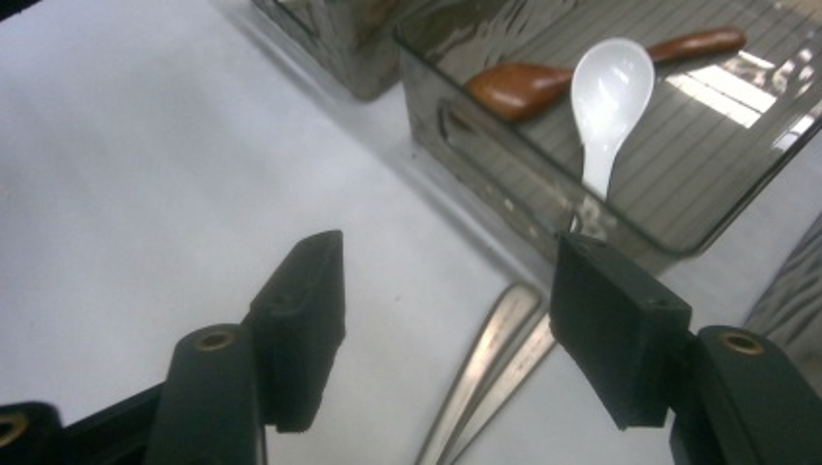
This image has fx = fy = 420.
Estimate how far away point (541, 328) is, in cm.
20.3
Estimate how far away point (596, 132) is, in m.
0.226
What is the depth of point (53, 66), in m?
0.310
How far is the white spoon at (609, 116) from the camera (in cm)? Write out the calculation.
Actual size ≈ 3.5 cm
Opposite edges: (573, 100), (633, 127)
Size in the image = √((633 − 573)² + (127 − 100)²) = 66 px
Distance = focal length × actual size / size in the image = 420 × 3.5 / 66 = 22.3 cm
